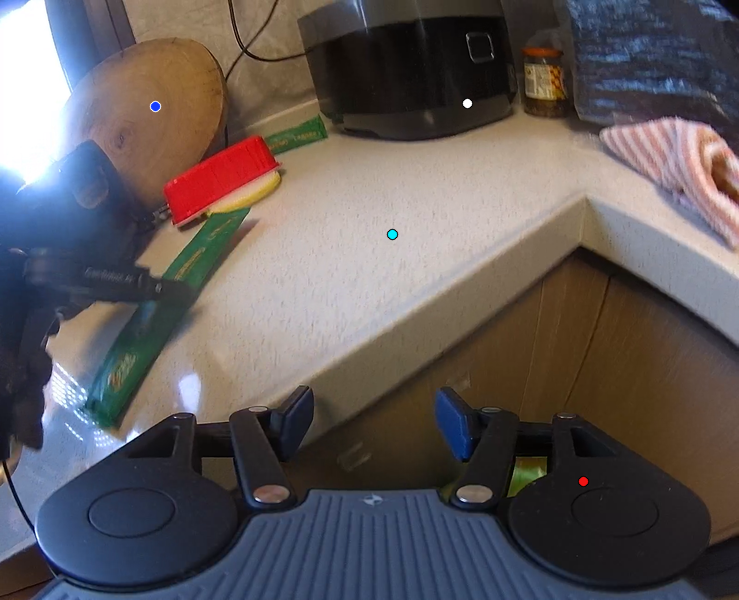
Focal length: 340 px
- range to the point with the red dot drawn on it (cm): 5.4
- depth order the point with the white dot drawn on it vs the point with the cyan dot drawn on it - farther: point with the white dot drawn on it
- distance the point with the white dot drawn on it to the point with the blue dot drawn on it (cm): 48.3
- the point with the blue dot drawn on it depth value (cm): 40.0
